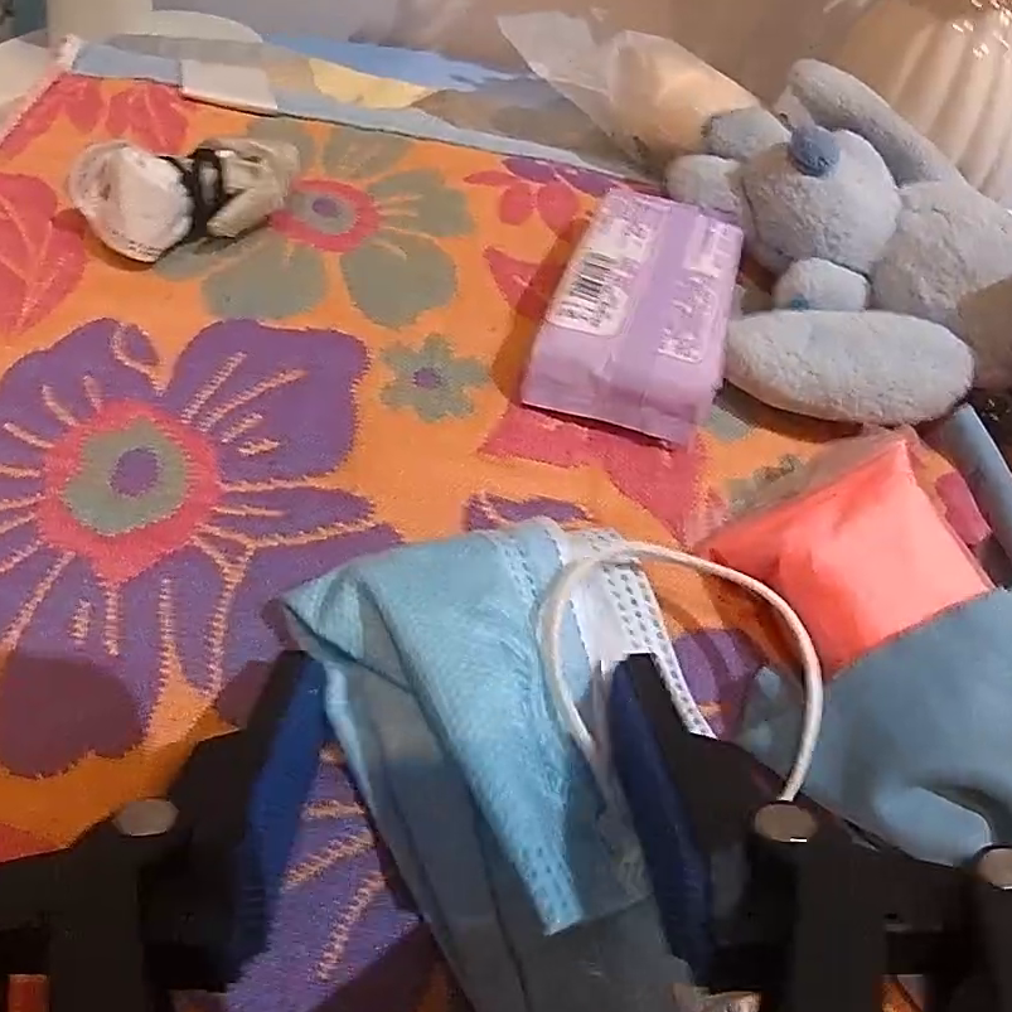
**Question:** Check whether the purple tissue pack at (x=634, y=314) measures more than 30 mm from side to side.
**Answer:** yes

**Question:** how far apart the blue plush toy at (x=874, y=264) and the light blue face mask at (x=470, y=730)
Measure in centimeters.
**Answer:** around 17.7 cm

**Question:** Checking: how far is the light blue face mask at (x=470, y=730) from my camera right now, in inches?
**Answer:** around 4.2 in

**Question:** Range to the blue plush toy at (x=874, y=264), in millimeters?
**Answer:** around 196 mm

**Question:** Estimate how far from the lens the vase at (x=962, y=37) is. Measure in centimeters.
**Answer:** around 20.7 cm

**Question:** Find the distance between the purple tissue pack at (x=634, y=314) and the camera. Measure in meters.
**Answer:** around 0.173 m

